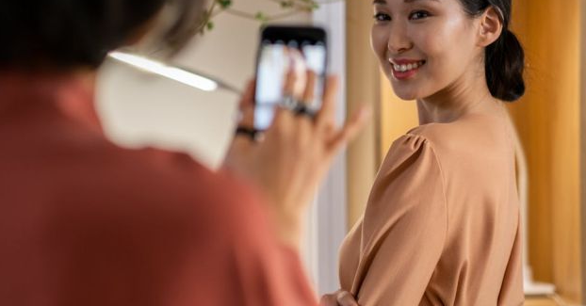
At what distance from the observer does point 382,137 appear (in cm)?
254

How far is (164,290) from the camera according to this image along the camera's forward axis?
465 mm

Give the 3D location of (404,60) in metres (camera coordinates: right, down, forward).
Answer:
(0.16, -0.13, 1.53)

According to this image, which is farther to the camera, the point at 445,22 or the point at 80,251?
the point at 445,22

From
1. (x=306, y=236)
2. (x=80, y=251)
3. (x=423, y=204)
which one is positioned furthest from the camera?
(x=306, y=236)

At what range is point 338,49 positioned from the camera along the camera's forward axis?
2462 mm

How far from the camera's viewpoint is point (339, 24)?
2.46 m

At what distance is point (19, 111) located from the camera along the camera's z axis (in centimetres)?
49

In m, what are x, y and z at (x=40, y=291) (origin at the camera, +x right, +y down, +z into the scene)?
(-0.11, 0.06, 0.46)

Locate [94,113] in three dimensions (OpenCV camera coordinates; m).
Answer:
(-0.10, -0.02, 0.51)

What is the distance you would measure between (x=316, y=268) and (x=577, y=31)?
88 cm

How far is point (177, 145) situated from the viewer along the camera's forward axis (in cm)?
251

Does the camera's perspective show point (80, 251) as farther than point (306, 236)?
No

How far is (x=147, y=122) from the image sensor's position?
253 centimetres

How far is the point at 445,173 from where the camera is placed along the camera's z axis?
4.44ft

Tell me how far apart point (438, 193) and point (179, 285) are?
36.0 inches

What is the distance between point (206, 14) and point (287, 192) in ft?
5.91

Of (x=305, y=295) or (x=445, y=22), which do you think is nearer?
(x=305, y=295)

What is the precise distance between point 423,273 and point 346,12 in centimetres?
124

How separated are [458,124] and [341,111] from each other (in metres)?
1.05

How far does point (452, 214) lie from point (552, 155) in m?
1.56

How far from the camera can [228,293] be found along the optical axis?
48 centimetres

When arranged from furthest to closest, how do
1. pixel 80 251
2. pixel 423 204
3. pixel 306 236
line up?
pixel 306 236
pixel 423 204
pixel 80 251
